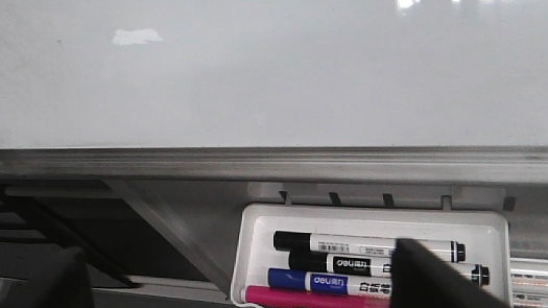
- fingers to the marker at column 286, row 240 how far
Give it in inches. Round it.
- 13 inches
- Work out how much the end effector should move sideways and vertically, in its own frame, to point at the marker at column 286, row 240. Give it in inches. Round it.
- 2 inches right and 6 inches down
